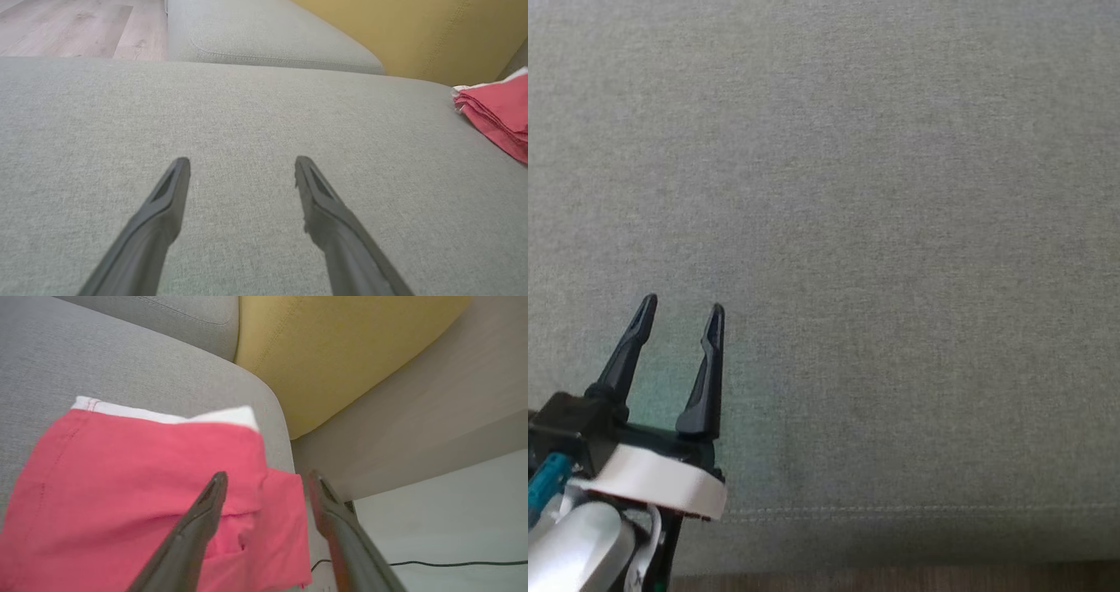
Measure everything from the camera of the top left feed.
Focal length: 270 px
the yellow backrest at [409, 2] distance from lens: 72.0 centimetres.
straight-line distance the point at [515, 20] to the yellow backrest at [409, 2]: 24.8 centimetres.
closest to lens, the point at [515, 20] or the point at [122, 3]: The point at [515, 20].
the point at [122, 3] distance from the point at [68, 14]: 50.9 centimetres.
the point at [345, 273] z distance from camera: 6.7 centimetres.
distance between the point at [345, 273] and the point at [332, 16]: 112.4 centimetres.
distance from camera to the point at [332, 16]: 102.5 centimetres.
